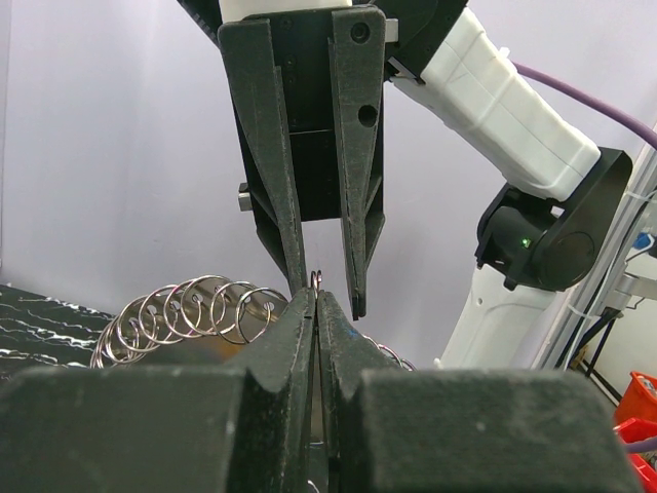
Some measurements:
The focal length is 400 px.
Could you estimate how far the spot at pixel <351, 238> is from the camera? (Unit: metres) 0.159
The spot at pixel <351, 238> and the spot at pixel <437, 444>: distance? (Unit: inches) 5.2
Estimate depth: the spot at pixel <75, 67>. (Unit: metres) 0.631
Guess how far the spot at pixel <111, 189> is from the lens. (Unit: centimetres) 68.6
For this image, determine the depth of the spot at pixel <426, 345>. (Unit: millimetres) 756
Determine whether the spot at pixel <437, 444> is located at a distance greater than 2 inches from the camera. no
